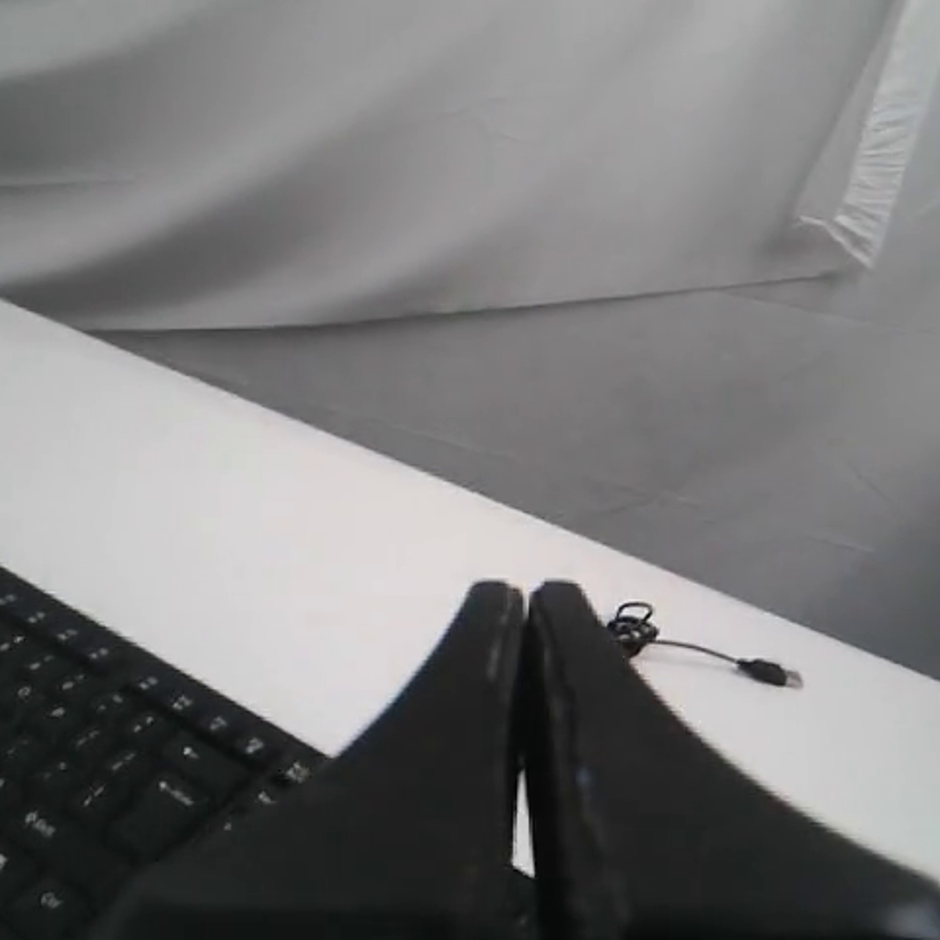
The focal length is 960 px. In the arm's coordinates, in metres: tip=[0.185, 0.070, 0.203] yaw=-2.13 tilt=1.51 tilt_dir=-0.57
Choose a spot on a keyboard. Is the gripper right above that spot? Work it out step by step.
Keyboard: pixel (57, 758)
Spot straight below the gripper: below the picture
Gap right in the picture ≈ -0.120 m
Gap up in the picture ≈ 0.196 m
Picture right, in the arm's axes = (cos(yaw), sin(yaw)) = (cos(-2.13), sin(-2.13)) = (-0.531, -0.848)
Picture up, in the arm's axes = (-sin(yaw), cos(yaw)) = (0.848, -0.531)
Move = gap right * picture right + gap up * picture up = -0.120 * (-0.531, -0.848) + 0.196 * (0.848, -0.531) = (0.230, -0.002) m
Target = tip + move = (0.185, 0.070) + (0.230, -0.002) = (0.415, 0.068) m
Distance to move = sqrt(0.230^2 + (-0.002)^2) = 0.230 m
Lined up (within 0.02 m)? 0.230 >= 0.02, so no
